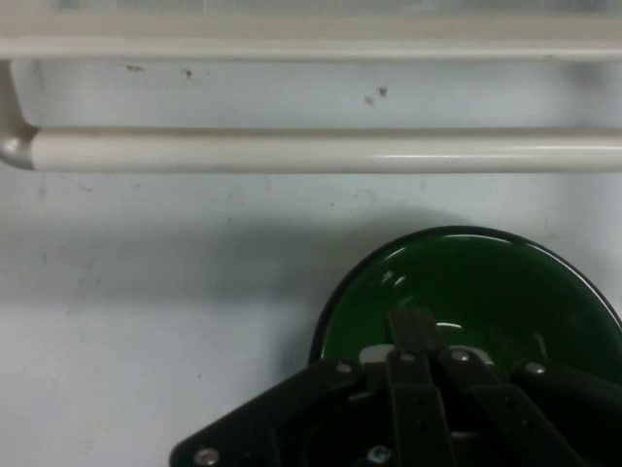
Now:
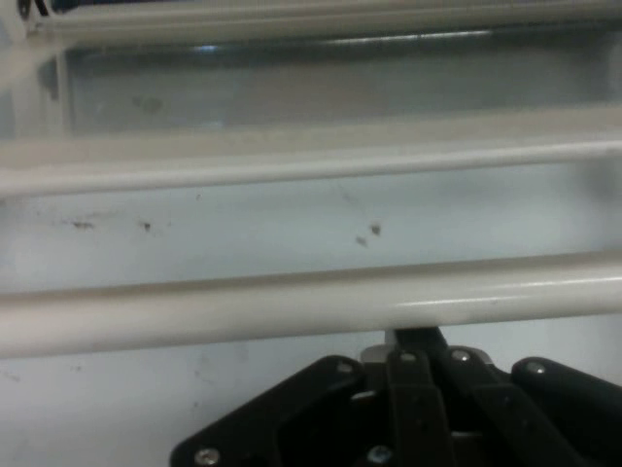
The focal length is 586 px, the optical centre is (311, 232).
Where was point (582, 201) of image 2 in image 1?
[561, 79]
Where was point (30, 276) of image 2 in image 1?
[93, 109]
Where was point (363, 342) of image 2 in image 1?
[363, 184]
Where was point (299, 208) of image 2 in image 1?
[319, 68]
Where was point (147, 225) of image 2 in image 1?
[188, 72]
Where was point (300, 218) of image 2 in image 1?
[319, 77]
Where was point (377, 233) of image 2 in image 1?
[384, 94]
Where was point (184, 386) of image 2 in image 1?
[221, 206]
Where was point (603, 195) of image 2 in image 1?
[580, 74]
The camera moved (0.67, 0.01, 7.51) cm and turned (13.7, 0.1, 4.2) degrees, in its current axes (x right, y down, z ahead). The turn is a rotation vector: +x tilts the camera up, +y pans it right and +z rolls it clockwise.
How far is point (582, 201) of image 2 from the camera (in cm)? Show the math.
In image 1: (561, 79)
Lens distortion: small
Without the rotation = (561, 79) rotated by (-13.7, -0.1, -4.2) degrees = (544, 205)
Shift in x = 544 - 582 = -38 px
Pixels from centre = 544 - 311 = 233 px
Depth = (focal length * move right - pixels from centre * move ahead) / shift = (586 * 0.67 - 233 * 7.51) / (-38) = (392.62 - 1749.83) / (-38) = -1357.21 / (-38) = 35.7 cm
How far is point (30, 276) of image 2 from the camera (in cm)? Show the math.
In image 1: (93, 109)
Lens distortion: small
Without the rotation = (93, 109) rotated by (-13.7, -0.1, -4.2) degrees = (93, 267)
Shift in x = 93 - 30 = 63 px
Pixels from centre = 93 - 311 = -218 px
Depth = (focal length * move right - pixels from centre * move ahead) / shift = (586 * 0.67 - (-218) * 7.51) / 63 = (392.62 - (-1637.18)) / 63 = 2029.8 / 63 = 32.2 cm
